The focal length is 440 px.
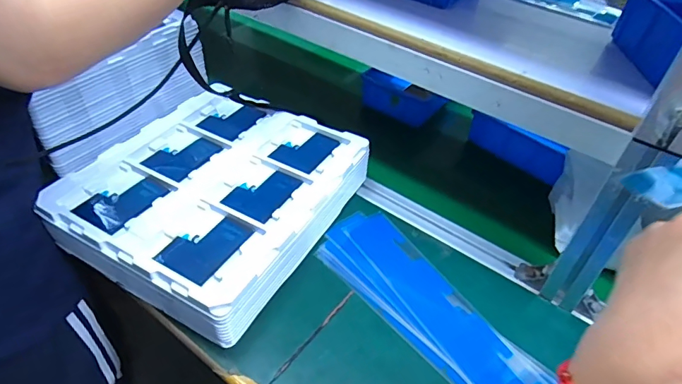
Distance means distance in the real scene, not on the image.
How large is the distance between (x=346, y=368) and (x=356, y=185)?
0.27 m

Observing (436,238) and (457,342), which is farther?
(436,238)

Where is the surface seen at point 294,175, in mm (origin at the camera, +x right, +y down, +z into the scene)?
(-60, -21, 568)

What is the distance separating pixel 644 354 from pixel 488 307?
29.9 cm

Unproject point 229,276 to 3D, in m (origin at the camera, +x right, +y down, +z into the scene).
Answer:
(-0.115, 0.087, 0.450)

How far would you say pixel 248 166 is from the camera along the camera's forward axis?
1.887 ft

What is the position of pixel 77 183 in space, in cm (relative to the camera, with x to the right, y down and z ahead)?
(-31.9, -1.0, 53.0)

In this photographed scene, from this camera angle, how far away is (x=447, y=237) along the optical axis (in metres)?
0.59

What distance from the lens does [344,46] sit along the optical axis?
56.7 centimetres

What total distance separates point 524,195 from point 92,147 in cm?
66.8

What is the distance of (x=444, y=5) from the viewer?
1.877 ft

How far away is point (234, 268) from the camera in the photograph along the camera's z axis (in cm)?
45.9

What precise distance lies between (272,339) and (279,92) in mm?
532

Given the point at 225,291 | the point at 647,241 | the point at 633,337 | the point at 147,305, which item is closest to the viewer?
the point at 633,337

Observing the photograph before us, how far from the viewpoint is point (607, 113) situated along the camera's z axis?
16.28 inches

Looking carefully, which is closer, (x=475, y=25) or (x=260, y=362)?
(x=260, y=362)

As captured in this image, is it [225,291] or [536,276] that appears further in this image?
[536,276]

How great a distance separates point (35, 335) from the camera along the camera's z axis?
0.55 metres

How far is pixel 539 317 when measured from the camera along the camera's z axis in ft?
1.66

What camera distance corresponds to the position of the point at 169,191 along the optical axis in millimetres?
535

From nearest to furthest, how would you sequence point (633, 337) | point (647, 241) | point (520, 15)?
point (633, 337)
point (647, 241)
point (520, 15)

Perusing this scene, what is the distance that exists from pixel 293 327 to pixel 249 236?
111 millimetres

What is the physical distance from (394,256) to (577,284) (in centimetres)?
21.0
